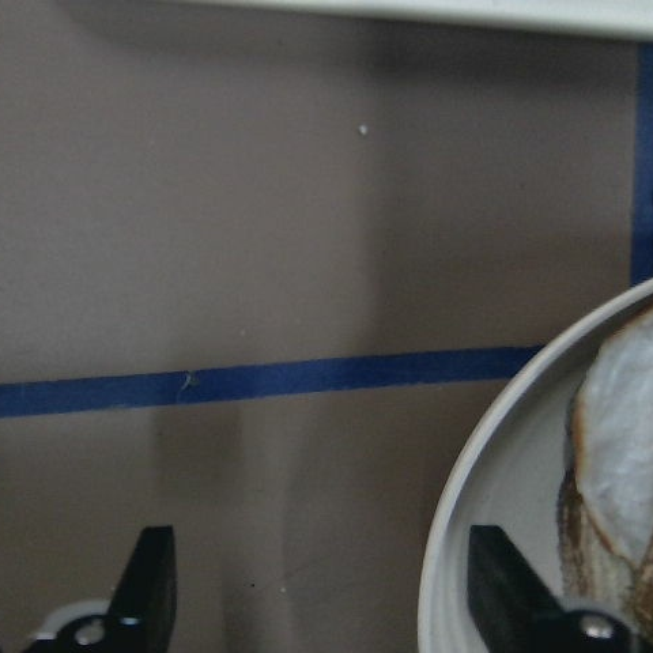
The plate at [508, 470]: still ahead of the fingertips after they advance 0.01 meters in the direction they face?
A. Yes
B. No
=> A
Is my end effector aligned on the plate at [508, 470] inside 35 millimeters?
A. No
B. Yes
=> A
